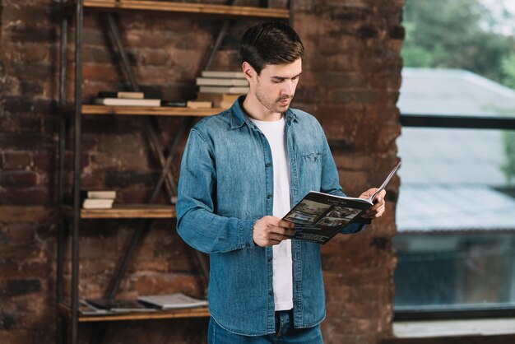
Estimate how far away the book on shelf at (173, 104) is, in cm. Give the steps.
Opposite edges: (160, 103), (186, 104)
True span ≈ 11.4 cm
Apparent span = sqrt((186 - 160)^2 + (104 - 103)^2) = 26 px
Focal length ≈ 800 px
Depth = focal length * true span / apparent span = 800 * 11.4 / 26 = 350.8 cm
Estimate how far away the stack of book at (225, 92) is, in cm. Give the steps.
Opposite edges: (195, 84), (248, 84)
True span ≈ 23.6 cm
Apparent span = 248 - 195 = 53 px
Depth = focal length * true span / apparent span = 800 * 23.6 / 53 = 356.2 cm
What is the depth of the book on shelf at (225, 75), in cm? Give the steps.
Opposite edges: (200, 73), (244, 75)
True span ≈ 19.5 cm
Apparent span = sqrt((244 - 200)^2 + (75 - 73)^2) = 44 px
Depth = focal length * true span / apparent span = 800 * 19.5 / 44 = 354.5 cm
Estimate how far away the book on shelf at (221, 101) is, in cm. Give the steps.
Opposite edges: (196, 98), (236, 100)
True span ≈ 17.5 cm
Apparent span = sqrt((236 - 196)^2 + (100 - 98)^2) = 40 px
Depth = focal length * true span / apparent span = 800 * 17.5 / 40 = 350.0 cm
